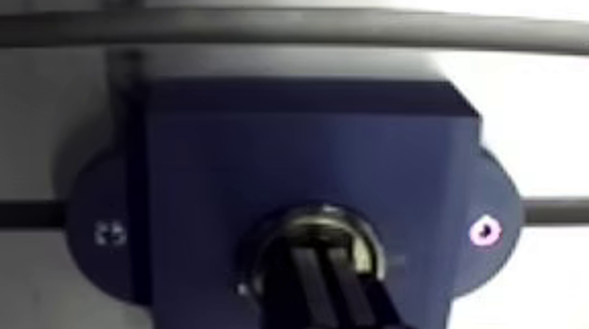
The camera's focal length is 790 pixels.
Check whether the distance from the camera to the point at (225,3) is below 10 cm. No.
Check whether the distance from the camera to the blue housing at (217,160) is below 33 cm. Yes.
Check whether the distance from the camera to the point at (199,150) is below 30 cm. Yes.
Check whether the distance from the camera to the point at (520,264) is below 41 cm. Yes.
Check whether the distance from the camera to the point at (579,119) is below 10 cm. No.
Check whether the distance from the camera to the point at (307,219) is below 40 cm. Yes.
